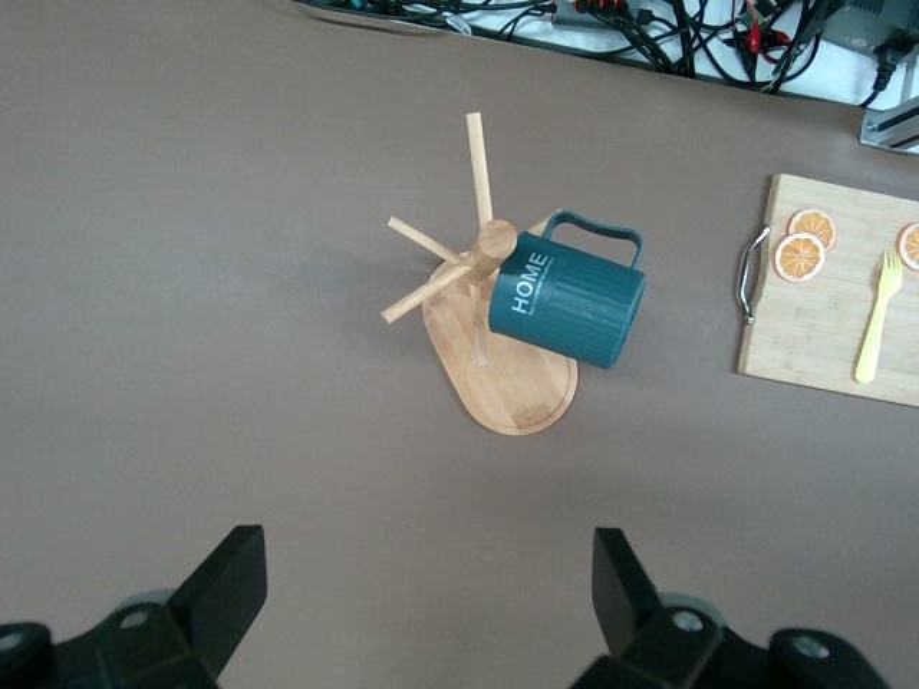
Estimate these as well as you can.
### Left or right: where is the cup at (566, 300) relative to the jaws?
Right.

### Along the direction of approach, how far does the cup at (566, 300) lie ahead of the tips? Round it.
23 centimetres.

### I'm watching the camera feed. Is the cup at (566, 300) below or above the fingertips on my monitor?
Above.

